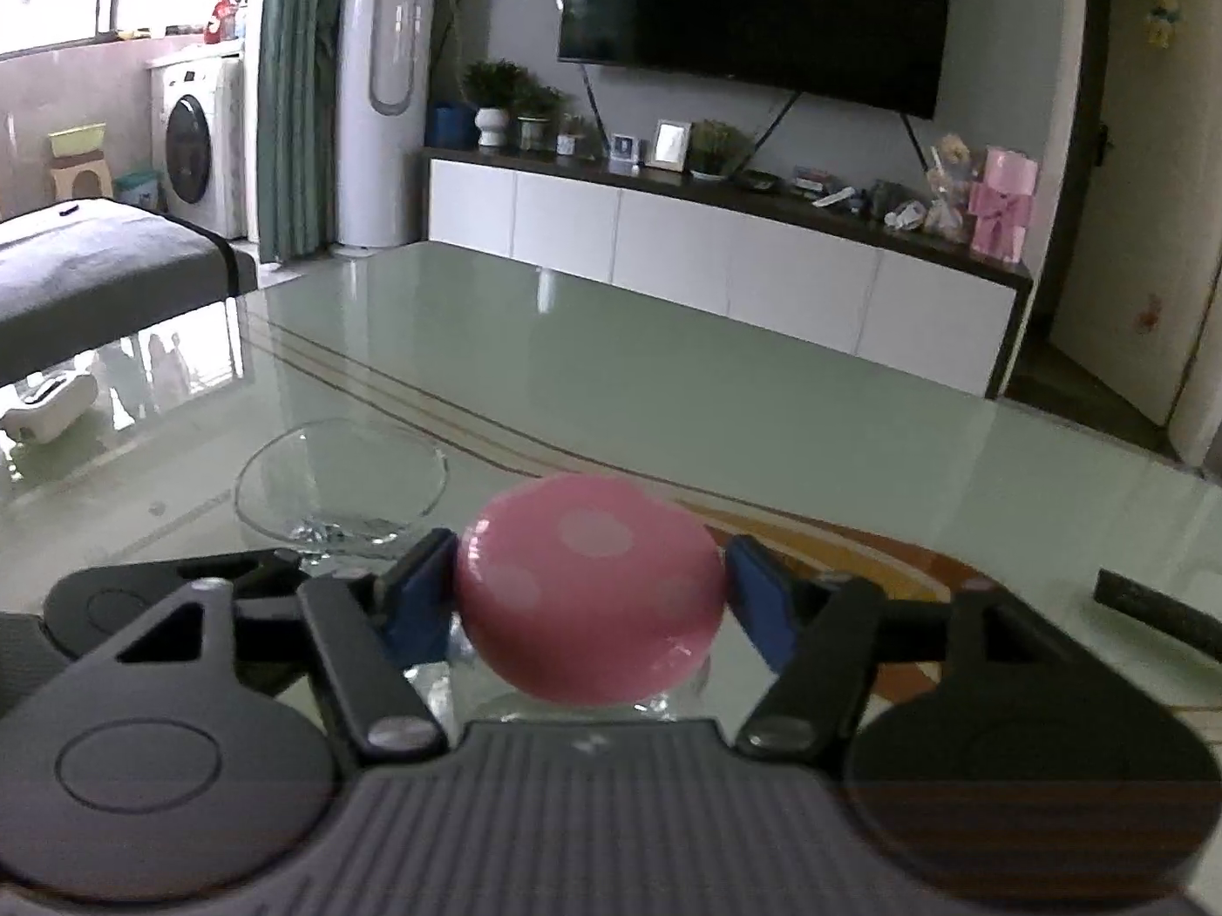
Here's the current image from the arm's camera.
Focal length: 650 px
How much jaw opening does the round pink dotted cap seen at [589, 586] require? Give it in mm.
=> 53
